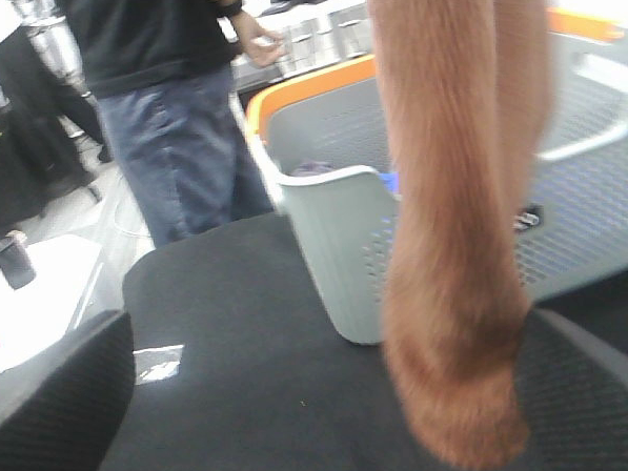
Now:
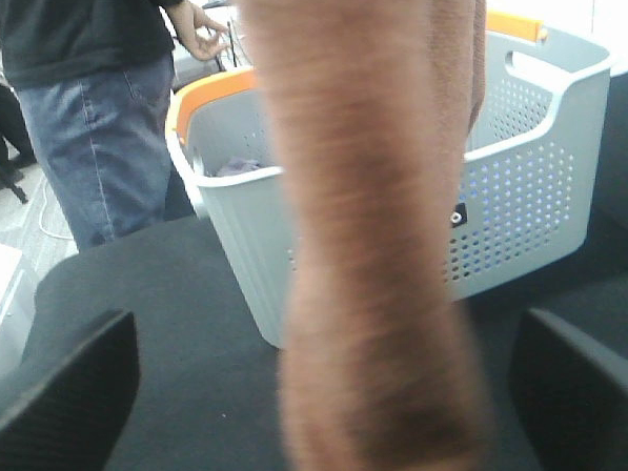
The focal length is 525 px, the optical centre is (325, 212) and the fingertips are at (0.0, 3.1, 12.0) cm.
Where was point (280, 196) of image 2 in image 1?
[357, 194]
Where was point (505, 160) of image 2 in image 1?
[580, 161]
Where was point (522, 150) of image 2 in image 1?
[598, 152]
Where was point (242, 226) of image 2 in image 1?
[321, 222]
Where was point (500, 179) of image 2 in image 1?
[575, 181]
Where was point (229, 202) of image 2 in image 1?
[310, 200]
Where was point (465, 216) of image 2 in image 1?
[541, 218]
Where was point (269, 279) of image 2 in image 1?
[346, 274]
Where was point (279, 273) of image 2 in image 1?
[354, 269]
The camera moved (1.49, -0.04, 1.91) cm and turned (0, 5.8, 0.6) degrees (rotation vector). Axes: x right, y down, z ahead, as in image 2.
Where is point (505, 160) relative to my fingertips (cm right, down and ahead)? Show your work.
Match in image 1: (580, 161)
Lens distortion: small, but the shift is too small to rely on once the turn is undone
Estimated depth ≈ 34.2 cm
Right of the camera = (x − centre x) × depth / focal length = (505 − 325) × 34.2 / 525 = 11.7 cm
Down from the camera = (y − centre y) × depth / focal length = (160 − 212) × 34.2 / 525 = -3.4 cm
From the fingertips = (right, down, depth) − fingertips = (11.7, -3.4, 34.2) − (0.0, 3.1, 12.0) = (11.7, -6.5, 22.2) cm
Between the fingers? no
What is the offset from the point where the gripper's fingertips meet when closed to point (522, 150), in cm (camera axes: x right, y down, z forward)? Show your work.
Match in image 1: (598, 152)
Lens distortion: small, but the shift is too small to rely on once the turn is undone
Estimated depth ≈ 34.3 cm
Right of the camera = (x − centre x) × depth / focal length = (522 − 325) × 34.3 / 525 = 12.9 cm
Down from the camera = (y − centre y) × depth / focal length = (150 − 212) × 34.3 / 525 = -4.1 cm
From the fingertips = (right, down, depth) − fingertips = (12.9, -4.1, 34.3) − (0.0, 3.1, 12.0) = (12.9, -7.2, 22.3) cm
Between the fingers? no
